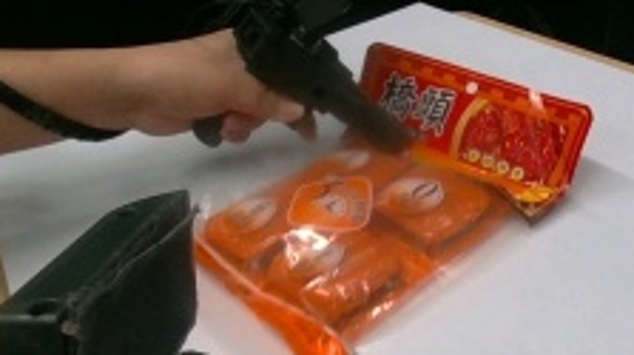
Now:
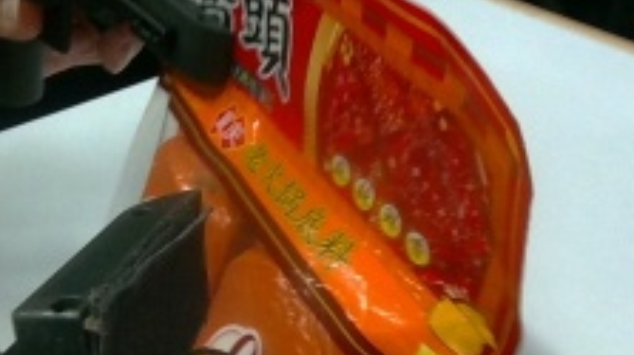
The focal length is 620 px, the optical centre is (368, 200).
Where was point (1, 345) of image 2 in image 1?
hidden
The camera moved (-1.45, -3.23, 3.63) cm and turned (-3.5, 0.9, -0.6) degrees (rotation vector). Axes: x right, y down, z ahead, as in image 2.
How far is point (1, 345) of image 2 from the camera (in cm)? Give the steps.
In image 1: hidden, so can't triangulate
Depth: about 33.7 cm
